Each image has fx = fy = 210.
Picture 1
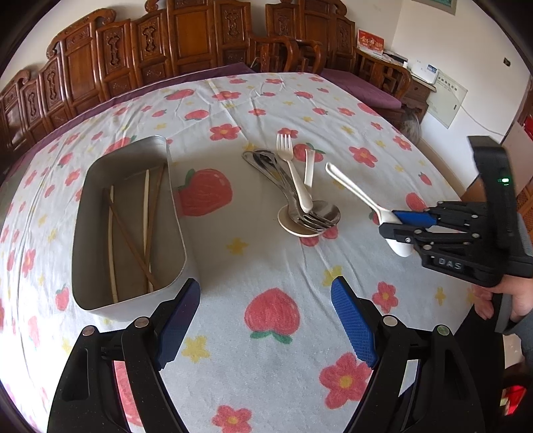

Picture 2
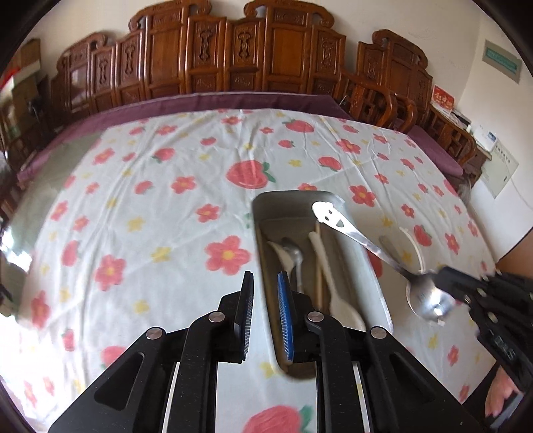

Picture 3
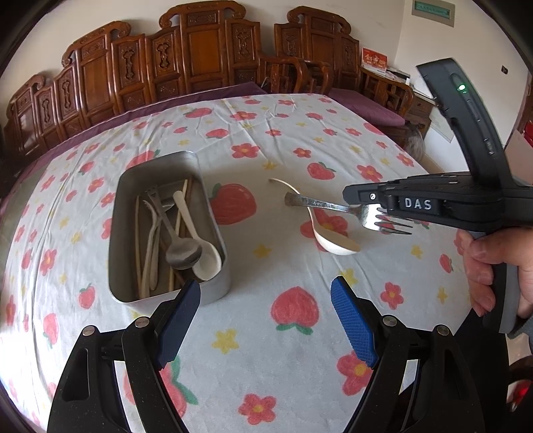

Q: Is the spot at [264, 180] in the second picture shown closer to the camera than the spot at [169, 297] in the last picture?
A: nope
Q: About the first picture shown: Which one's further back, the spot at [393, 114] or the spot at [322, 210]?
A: the spot at [393, 114]
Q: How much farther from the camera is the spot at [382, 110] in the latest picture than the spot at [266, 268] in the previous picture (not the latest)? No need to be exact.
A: 68 centimeters
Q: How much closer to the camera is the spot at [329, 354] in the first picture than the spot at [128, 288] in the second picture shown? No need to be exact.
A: 5 centimeters
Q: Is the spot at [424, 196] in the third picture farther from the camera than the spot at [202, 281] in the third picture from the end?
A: nope
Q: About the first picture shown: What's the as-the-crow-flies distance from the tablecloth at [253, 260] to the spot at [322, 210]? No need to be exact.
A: 9 centimeters
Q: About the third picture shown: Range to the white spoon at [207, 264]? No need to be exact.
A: 21 centimeters
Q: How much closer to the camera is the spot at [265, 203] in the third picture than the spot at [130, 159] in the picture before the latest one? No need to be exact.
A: 7 centimeters
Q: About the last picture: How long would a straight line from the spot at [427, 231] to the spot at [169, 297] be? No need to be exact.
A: 38 centimeters
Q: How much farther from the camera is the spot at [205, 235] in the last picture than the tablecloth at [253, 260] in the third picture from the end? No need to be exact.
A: 5 centimeters
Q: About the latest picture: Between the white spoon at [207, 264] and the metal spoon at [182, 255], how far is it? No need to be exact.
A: 3 centimeters
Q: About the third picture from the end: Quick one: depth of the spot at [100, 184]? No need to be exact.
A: 21 centimeters
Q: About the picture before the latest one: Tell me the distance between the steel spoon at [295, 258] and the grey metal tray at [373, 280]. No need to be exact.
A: 10 centimeters
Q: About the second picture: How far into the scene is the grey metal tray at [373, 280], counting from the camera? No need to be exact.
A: 19 centimeters
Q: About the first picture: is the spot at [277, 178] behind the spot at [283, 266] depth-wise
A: yep
